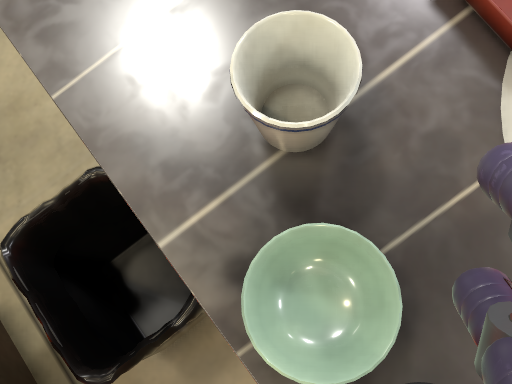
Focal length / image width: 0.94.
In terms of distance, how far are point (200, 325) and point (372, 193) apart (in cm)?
79.2

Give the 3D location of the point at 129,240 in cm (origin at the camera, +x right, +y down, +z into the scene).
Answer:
(-27.3, 10.5, 104.7)

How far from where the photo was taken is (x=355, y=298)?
0.278 meters

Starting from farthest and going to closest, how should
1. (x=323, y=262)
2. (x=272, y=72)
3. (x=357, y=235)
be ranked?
(x=272, y=72)
(x=323, y=262)
(x=357, y=235)

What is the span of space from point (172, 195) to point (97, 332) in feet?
2.033

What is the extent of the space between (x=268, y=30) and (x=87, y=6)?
0.520 feet

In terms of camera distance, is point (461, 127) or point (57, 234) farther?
point (57, 234)

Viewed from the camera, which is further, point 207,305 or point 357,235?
point 207,305

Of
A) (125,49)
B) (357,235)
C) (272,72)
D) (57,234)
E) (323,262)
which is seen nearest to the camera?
(357,235)

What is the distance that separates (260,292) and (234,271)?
0.028 metres

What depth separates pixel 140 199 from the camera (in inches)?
12.16

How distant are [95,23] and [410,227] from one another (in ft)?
0.846

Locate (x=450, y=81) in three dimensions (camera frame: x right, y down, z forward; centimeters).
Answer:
(12.6, -7.2, 31.5)

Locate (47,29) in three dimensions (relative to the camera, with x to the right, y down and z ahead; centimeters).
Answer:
(-15.0, -11.7, 34.9)

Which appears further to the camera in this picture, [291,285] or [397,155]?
[397,155]

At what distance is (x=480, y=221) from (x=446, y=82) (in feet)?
0.305

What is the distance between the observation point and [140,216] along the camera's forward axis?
0.306 metres

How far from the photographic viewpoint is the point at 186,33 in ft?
1.115

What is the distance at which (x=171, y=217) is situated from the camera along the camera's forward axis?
30.4 centimetres

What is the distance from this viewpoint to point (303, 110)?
12.37 inches

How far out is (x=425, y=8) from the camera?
33.1 cm

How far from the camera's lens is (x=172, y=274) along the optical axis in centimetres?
104.5

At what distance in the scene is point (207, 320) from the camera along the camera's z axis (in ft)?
3.338
